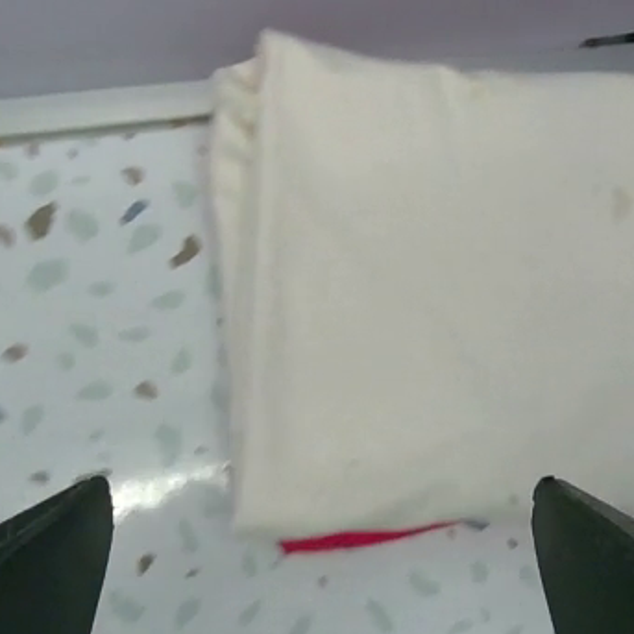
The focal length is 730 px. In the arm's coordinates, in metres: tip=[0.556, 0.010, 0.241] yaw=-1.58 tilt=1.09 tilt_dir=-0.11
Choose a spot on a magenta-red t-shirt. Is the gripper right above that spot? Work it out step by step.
Magenta-red t-shirt: pixel (352, 540)
Where the gripper would land: (249, 531)
Gap right in the picture ≈ 0.054 m
Gap up in the picture ≈ -0.004 m
Picture right, in the arm's axes = (cos(yaw), sin(yaw)) = (cos(-1.58), sin(-1.58)) = (-0.009, -1.000)
Picture up, in the arm's axes = (-sin(yaw), cos(yaw)) = (1.000, -0.009)
Move = gap right × picture right + gap up × picture up = 0.054 × (-0.009, -1.000) + (-0.004) × (1.000, -0.009) = (-0.004, -0.054) m
New position = tip + move = (0.556, 0.010) + (-0.004, -0.054) = (0.552, -0.044) m
Distance to move = √((-0.004)² + (-0.054)²) = 0.054 m
Lined up (within 0.02 m)? 0.054 ≥ 0.02, so no
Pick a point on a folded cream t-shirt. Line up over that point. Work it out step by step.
Folded cream t-shirt: pixel (479, 272)
Where the gripper would land: (249, 531)
Gap right in the picture ≈ 0.109 m
Gap up in the picture ≈ 0.125 m
Picture right, in the arm's axes = (cos(yaw), sin(yaw)) = (cos(-1.58), sin(-1.58)) = (-0.009, -1.000)
Picture up, in the arm's axes = (-sin(yaw), cos(yaw)) = (1.000, -0.009)
Move = gap right × picture right + gap up × picture up = 0.109 × (-0.009, -1.000) + 0.125 × (1.000, -0.009) = (0.124, -0.110) m
New position = tip + move = (0.556, 0.010) + (0.124, -0.110) = (0.680, -0.100) m
Distance to move = √(0.124² + (-0.110)²) = 0.166 m
Already lined up (within 0.02 m)? 0.166 ≥ 0.02, so no
